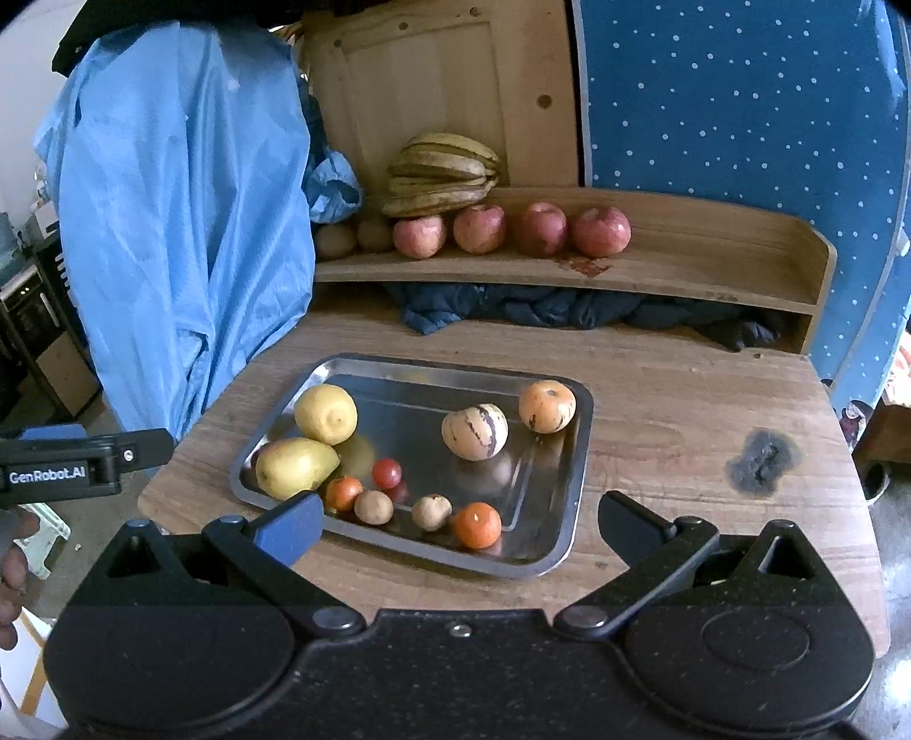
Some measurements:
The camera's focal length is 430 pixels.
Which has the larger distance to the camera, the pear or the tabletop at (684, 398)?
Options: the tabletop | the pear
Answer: the tabletop
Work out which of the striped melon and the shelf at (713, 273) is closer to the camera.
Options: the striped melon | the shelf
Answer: the striped melon
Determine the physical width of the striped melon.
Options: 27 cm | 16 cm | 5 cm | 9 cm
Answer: 5 cm
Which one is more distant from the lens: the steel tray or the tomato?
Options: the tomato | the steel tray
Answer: the tomato
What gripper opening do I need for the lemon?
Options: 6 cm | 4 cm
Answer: 6 cm
